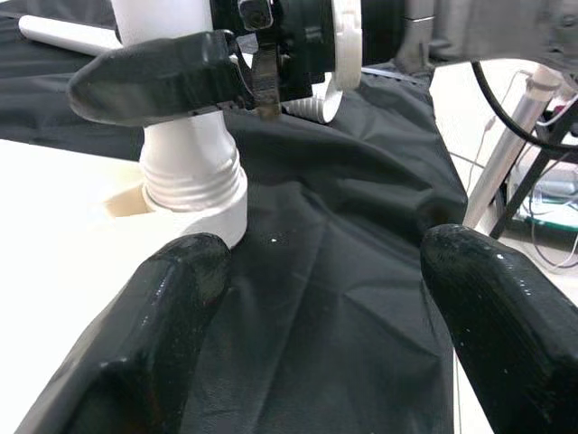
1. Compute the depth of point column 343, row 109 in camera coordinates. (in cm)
about 33 cm
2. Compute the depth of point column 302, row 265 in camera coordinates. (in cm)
about 22 cm
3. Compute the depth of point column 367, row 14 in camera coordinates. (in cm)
about 14 cm
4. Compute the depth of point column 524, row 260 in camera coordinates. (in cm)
about 7 cm
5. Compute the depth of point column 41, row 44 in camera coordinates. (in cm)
about 38 cm
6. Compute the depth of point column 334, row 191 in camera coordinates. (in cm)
about 27 cm
